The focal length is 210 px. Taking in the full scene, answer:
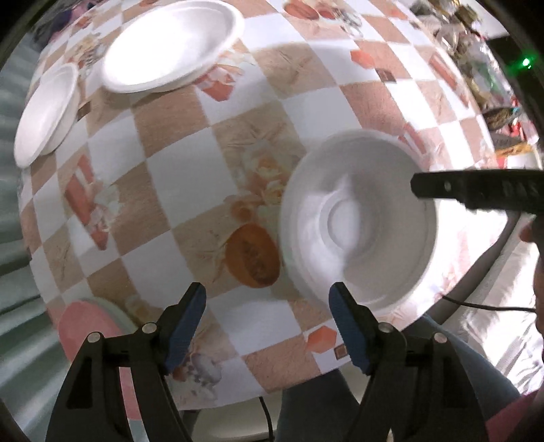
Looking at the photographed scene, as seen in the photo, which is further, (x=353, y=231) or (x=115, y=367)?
(x=353, y=231)

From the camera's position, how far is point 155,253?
16.4 centimetres

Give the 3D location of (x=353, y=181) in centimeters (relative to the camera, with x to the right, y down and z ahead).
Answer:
(7.4, -4.1, 16.5)

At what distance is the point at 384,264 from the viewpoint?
0.163m

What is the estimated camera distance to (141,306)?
16.7cm

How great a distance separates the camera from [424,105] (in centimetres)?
16.8

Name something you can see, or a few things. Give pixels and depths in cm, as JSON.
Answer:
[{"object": "checked table", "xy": [190, 163], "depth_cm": 16.0}]

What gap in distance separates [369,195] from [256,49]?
0.602 feet

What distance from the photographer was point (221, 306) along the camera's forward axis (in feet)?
0.561

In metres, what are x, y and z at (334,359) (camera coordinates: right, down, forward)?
(0.072, 0.140, 0.184)

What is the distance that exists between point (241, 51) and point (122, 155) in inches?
6.16

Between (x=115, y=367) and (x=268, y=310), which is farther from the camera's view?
(x=268, y=310)

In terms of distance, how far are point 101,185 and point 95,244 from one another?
5.9cm

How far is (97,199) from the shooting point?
6.06 inches

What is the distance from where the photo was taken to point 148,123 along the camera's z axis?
15.3 centimetres

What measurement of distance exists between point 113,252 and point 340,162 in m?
0.219

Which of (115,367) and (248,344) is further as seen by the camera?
(248,344)

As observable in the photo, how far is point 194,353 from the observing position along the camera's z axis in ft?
0.571
